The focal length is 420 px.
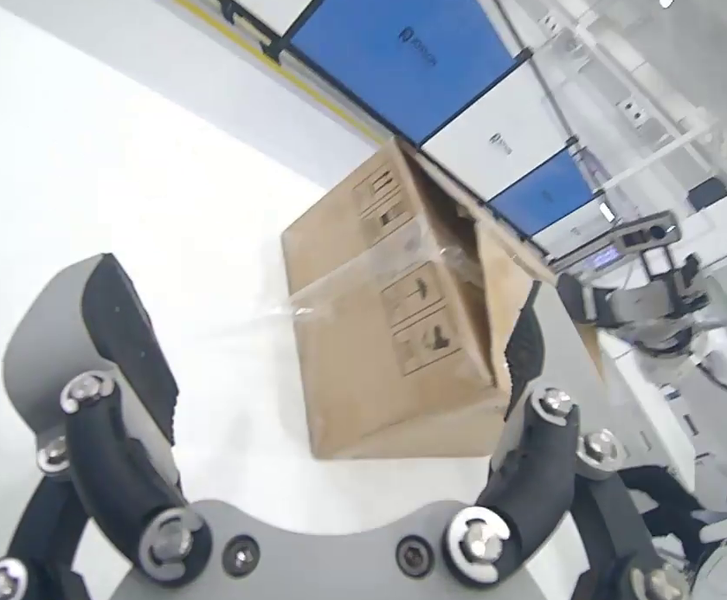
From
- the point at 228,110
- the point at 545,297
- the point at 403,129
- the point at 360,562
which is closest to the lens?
the point at 360,562

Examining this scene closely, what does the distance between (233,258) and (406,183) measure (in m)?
0.171

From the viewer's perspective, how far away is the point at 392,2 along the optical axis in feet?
7.386

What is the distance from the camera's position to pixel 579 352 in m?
0.106

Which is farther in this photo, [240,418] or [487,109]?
[487,109]

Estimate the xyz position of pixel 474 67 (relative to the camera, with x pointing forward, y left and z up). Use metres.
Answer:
(2.867, -0.797, 1.657)

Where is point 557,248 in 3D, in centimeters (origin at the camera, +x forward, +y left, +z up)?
(552.6, -252.0, 66.6)

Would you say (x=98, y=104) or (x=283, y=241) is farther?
(x=283, y=241)

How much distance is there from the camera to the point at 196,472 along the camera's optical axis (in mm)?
260

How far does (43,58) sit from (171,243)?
19.2 centimetres

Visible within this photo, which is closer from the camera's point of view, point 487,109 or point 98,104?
point 98,104

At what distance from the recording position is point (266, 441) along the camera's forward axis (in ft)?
1.027

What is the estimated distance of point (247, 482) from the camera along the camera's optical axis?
0.934 feet

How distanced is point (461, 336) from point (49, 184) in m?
0.302

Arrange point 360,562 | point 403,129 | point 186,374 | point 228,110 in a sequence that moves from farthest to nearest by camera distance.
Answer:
point 403,129, point 228,110, point 186,374, point 360,562

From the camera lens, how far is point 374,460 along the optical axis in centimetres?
39.6

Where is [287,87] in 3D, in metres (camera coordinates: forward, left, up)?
(2.226, 0.423, 1.208)

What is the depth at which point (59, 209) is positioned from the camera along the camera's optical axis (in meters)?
0.261

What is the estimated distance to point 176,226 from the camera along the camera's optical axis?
34.0 centimetres

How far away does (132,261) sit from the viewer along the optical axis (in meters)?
0.289

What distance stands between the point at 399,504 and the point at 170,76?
1.650 metres

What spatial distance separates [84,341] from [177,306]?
240mm

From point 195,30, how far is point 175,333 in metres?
2.015
